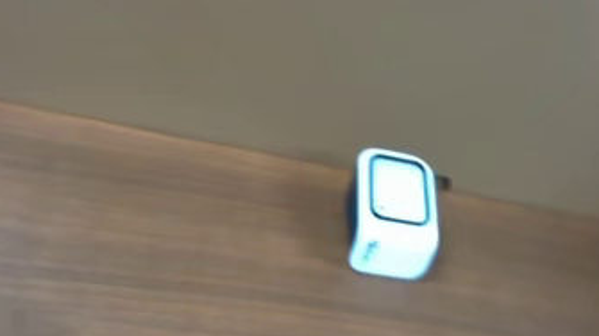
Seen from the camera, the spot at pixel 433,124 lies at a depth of 72.6 cm.
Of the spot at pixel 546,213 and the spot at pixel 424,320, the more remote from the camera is the spot at pixel 546,213.
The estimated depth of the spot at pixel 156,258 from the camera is 58.6 cm.
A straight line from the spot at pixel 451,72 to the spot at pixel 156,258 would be 39.1 cm long.
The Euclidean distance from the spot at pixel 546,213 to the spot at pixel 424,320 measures 30.4 cm.
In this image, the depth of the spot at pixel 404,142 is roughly 74.5 cm.
